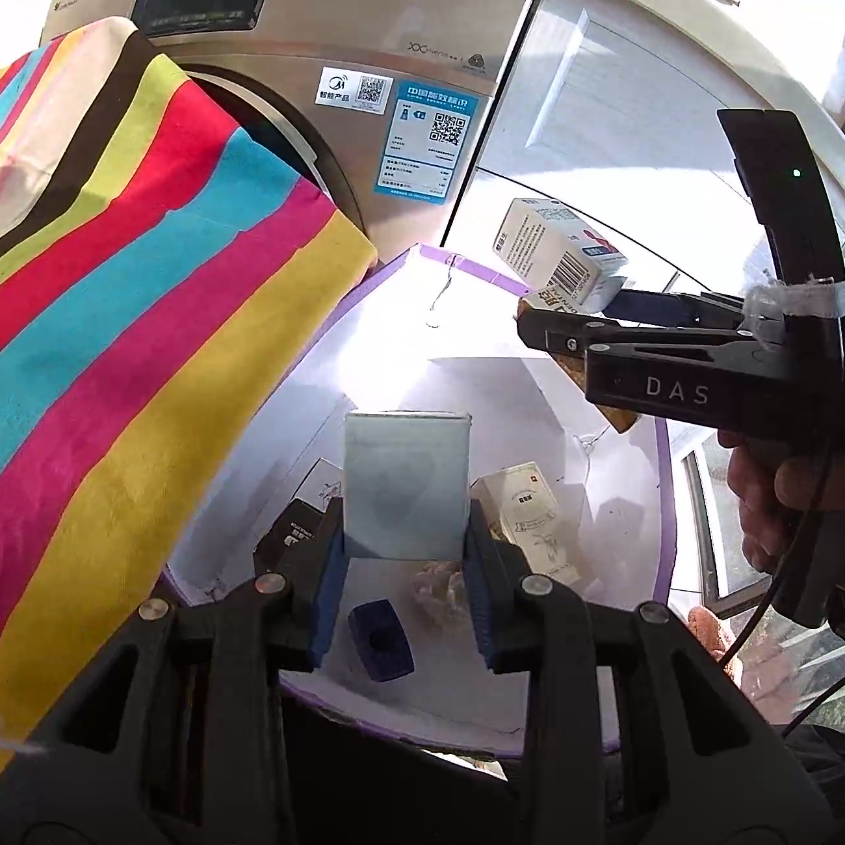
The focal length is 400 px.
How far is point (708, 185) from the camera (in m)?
0.274
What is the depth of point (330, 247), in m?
0.205
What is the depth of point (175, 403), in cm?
12.6
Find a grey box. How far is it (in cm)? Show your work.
Location: (407, 485)
Edges: (404, 560), (407, 411)
Apparent size = √((407 − 404)² + (560 − 411)²) = 149 px
Actual size ≈ 4.1 cm
Depth = focal length × actual size / apparent size = 400 × 4.1 / 149 = 11.0 cm
